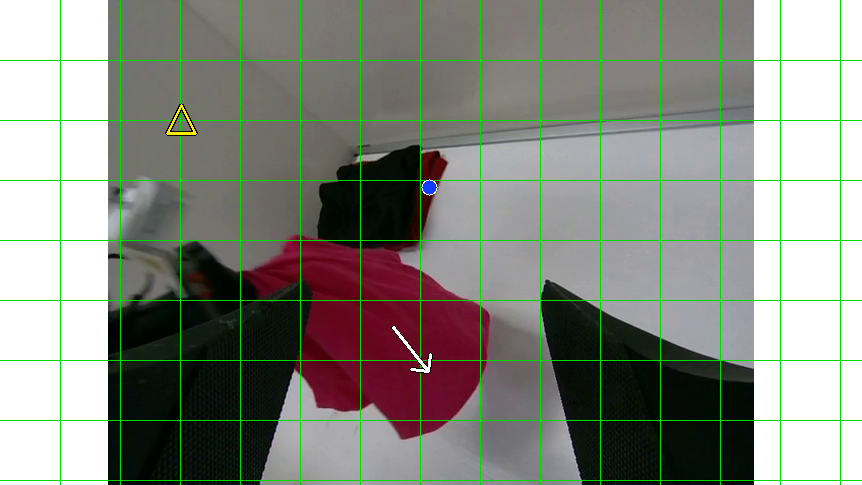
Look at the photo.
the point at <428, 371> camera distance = 14.0 in
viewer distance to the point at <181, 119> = 28.0 in
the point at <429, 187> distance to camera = 29.4 in
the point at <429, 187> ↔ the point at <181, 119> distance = 18.4 in
